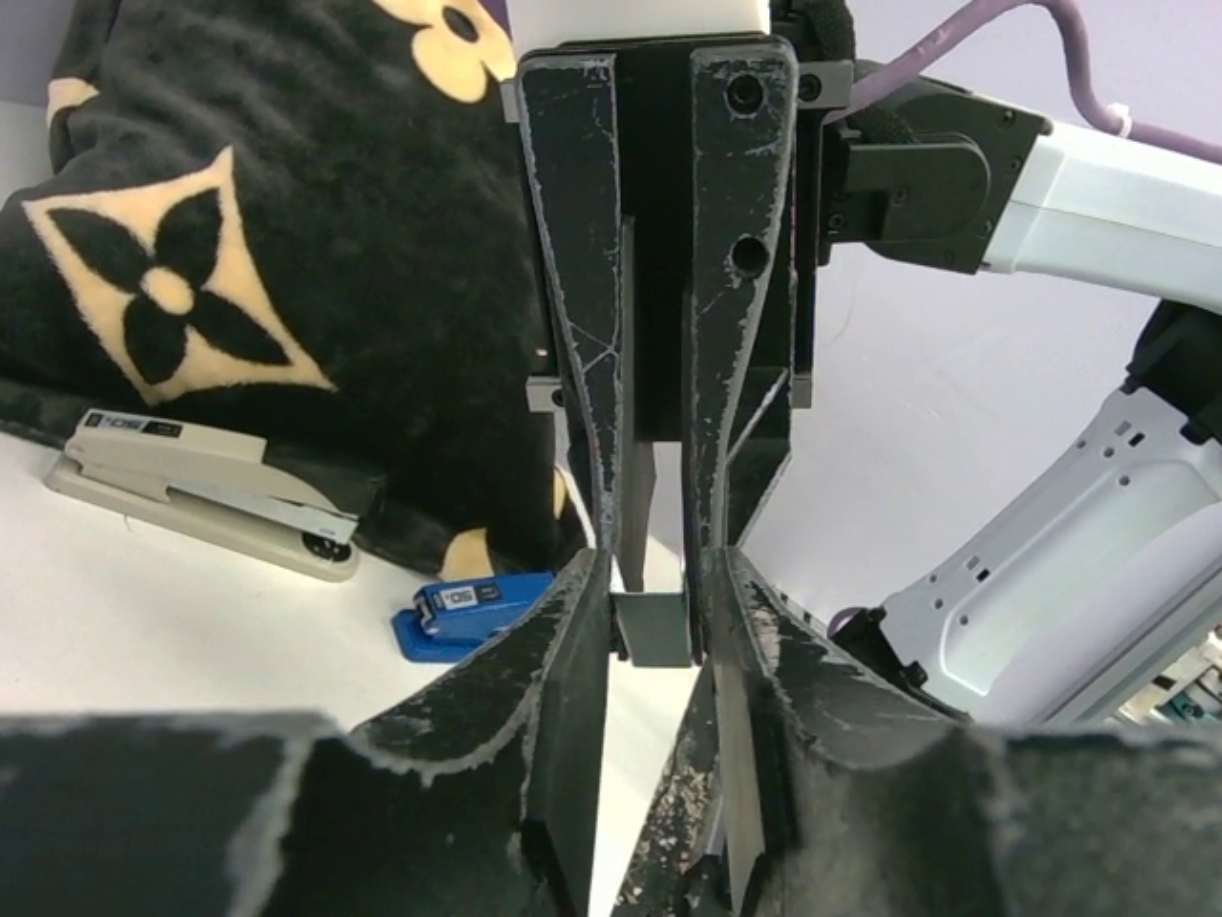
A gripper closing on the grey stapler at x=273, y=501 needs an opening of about 2 inches.
